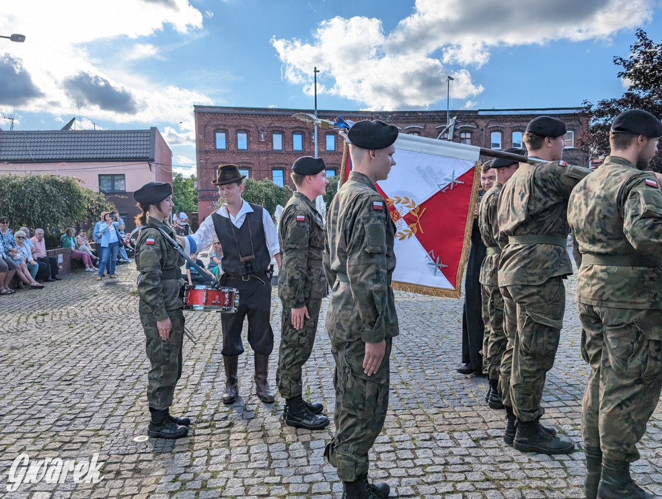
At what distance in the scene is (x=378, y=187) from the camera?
4625 mm

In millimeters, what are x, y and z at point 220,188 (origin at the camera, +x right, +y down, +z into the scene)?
(-1089, -597, 4840)

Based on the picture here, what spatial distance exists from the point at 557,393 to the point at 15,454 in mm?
4587

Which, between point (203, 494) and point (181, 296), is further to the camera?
point (181, 296)

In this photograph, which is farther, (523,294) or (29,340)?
(29,340)

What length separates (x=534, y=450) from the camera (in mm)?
3475

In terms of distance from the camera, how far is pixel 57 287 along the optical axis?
1364 cm

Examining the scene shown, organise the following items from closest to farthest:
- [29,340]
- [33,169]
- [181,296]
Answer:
1. [181,296]
2. [29,340]
3. [33,169]

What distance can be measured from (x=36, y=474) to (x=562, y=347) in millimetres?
5814

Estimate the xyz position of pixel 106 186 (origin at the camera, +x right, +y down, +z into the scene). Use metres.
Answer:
(-18.05, -5.05, 39.69)

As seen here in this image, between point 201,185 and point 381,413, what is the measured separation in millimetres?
44186

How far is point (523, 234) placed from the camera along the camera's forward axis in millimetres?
3547

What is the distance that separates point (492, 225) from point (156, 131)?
42.8 m

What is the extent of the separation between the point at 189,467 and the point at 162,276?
1.46 metres

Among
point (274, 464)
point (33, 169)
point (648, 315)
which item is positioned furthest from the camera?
point (33, 169)

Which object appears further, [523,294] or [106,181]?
[106,181]

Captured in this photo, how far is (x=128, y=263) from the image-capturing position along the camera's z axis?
21.1 metres

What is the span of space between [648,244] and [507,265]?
1100 millimetres

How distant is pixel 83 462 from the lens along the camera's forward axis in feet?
11.7

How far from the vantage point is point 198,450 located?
3693 mm

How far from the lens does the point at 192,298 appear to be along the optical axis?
13.6 feet

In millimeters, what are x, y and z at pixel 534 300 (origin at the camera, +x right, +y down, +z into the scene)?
(1411, 355, 3420)

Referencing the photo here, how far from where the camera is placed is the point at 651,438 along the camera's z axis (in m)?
3.56
